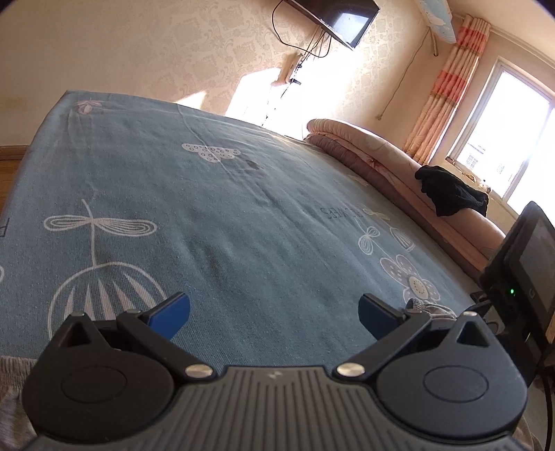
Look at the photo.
The camera sees the TV at (340, 17) at a depth of 112.3 cm.
In camera coordinates, point (452, 62) has a depth of 167.9 cm.
From the lens, the bare bedspread at (207, 207) is about 32.3 cm away.
From where the picture was taken, point (278, 301) is about 24.8 cm away.
Point (80, 301) is at a depth of 15.0 cm.
From the lens, point (255, 46) is about 116.0 cm away.
From where the picture was taken, point (340, 297) is about 29.7 cm away.
The distance from the camera to point (144, 180) is 30.8 cm.
